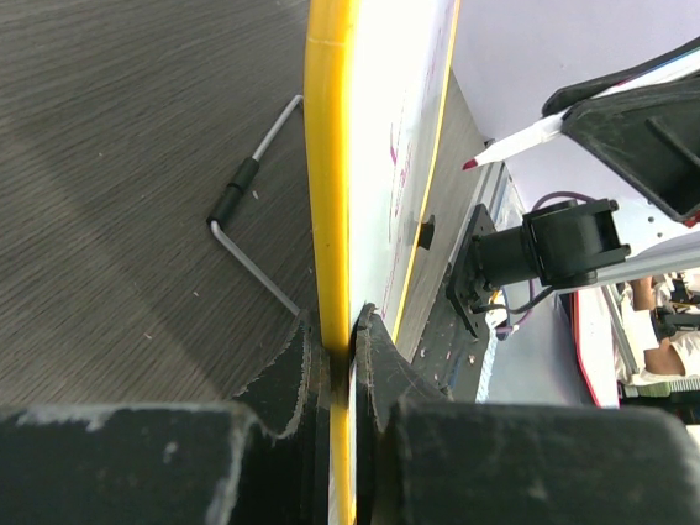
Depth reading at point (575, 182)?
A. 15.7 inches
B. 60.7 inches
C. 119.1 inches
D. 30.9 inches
D
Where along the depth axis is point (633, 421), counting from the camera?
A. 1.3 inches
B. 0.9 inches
A
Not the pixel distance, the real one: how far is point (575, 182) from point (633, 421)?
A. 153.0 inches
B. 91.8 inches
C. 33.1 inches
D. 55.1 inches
C
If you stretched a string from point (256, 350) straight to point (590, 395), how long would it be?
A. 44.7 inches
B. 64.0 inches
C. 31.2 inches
C
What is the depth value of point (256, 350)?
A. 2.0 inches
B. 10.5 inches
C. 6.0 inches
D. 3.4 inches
B
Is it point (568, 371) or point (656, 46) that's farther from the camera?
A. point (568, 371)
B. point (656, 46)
A
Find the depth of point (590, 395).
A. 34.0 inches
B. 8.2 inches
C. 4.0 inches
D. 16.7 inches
A
